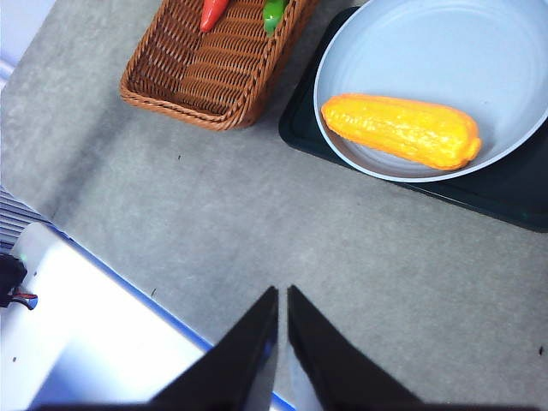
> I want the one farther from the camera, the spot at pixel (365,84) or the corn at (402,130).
The spot at pixel (365,84), by depth.
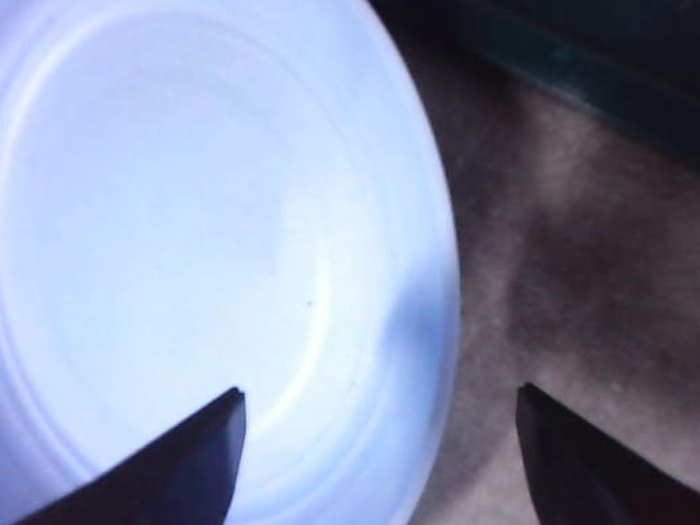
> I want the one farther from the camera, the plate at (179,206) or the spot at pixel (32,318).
The spot at pixel (32,318), by depth.
